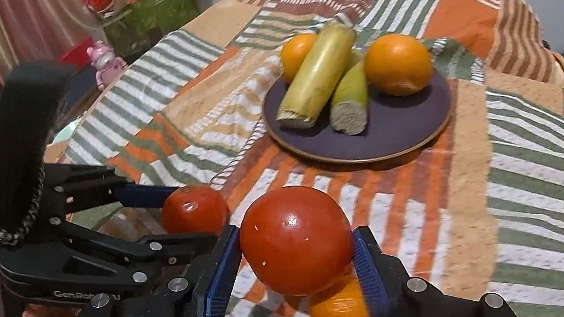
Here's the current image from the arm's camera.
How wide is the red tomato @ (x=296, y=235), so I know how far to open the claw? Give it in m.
It's about 0.045 metres across.

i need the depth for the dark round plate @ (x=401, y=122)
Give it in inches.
The camera is 9.3 inches from the dark round plate @ (x=401, y=122).

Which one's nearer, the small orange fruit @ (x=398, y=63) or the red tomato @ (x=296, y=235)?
The nearer one is the red tomato.

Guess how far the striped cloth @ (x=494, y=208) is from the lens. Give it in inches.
6.5 inches from the camera.

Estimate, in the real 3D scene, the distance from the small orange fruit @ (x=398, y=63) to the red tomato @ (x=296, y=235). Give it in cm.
It comes to 19.2 centimetres.

